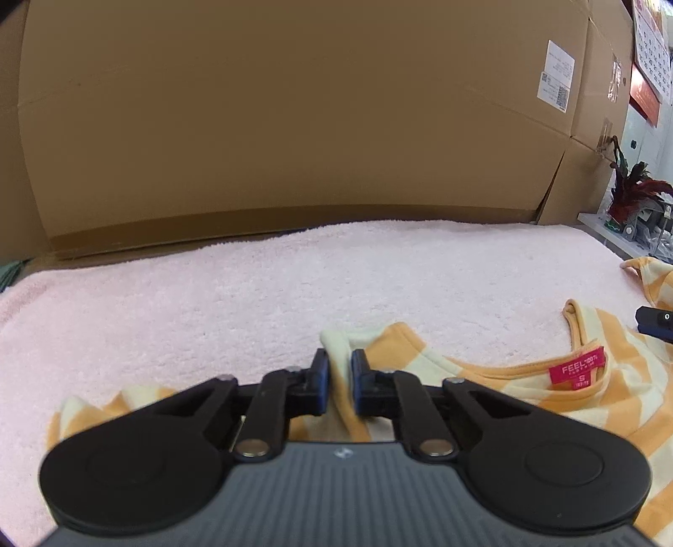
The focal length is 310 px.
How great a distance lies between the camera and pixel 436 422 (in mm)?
70

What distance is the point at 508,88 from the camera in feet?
0.907

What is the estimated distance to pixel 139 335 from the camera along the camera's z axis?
0.543 ft

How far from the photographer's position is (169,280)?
0.695ft

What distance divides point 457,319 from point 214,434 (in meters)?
0.184

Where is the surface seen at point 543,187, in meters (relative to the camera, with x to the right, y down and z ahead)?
(0.304, -0.139, 0.401)

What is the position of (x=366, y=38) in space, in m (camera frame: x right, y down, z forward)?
(0.018, -0.205, 0.211)

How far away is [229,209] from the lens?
275 mm

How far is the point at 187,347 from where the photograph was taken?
0.542ft

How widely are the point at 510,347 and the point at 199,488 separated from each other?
205mm

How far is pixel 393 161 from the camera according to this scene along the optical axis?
30.0 centimetres

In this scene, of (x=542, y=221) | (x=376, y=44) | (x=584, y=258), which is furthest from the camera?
(x=542, y=221)

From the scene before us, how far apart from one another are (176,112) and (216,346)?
0.186m

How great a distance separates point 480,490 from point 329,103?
0.908 ft

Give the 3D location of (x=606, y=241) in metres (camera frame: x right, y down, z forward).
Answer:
(0.513, -0.073, 0.460)

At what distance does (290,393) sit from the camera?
0.305 ft

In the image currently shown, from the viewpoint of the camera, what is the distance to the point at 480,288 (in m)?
0.248

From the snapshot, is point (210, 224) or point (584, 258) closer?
point (210, 224)

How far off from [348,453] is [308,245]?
0.216 meters

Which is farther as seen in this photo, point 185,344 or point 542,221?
point 542,221

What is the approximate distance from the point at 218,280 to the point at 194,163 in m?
0.108

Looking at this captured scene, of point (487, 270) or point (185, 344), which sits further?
point (487, 270)

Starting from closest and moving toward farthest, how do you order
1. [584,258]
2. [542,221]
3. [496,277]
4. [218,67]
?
[218,67] → [496,277] → [584,258] → [542,221]
